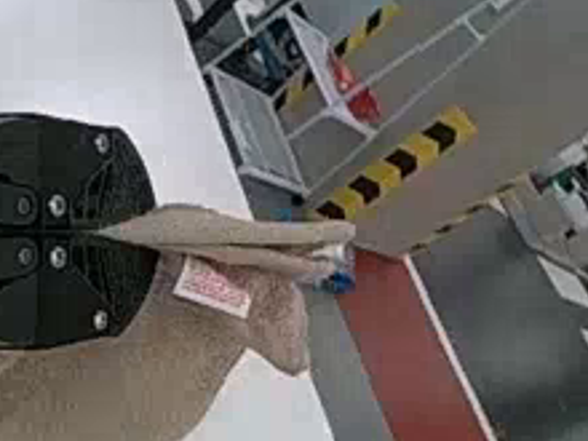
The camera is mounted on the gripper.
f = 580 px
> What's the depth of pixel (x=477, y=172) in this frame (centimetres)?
254
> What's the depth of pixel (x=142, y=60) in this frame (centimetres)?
60
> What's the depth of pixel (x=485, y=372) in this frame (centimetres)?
312
